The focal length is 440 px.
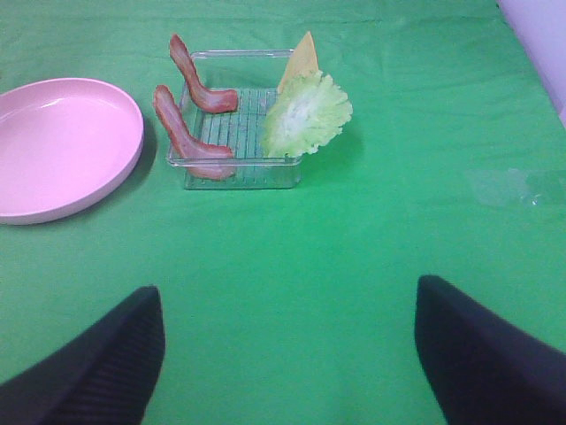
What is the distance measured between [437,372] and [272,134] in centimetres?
37.6

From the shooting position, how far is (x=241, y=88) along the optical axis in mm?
568

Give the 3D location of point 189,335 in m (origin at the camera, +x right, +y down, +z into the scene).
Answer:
(-0.076, 0.112, 0.359)

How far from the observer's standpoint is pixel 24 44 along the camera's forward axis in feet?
2.105

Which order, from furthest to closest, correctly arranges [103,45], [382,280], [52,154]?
[103,45] → [52,154] → [382,280]

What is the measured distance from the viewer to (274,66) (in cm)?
57.2

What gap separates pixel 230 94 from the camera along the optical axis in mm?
544

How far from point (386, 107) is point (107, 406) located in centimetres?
50.5

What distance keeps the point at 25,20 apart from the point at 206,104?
1.234 ft

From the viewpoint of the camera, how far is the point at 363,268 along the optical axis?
39.6 cm

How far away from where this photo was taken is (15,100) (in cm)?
52.5

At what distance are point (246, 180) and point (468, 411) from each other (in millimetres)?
377

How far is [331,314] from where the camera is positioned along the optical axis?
0.368m

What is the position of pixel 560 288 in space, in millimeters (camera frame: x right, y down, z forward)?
(236, 78, 381)

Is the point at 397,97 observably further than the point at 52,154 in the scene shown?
Yes

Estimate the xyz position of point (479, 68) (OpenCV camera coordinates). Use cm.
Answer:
(25.9, -16.8, 58.8)

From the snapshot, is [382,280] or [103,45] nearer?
[382,280]

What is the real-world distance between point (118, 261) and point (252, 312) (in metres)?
0.135

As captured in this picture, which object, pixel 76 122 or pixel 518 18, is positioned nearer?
pixel 76 122

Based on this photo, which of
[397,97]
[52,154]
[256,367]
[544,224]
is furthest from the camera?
[397,97]

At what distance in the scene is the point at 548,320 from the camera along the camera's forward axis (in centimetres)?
36.2

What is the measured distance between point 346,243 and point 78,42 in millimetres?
499

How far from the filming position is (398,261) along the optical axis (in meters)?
0.401
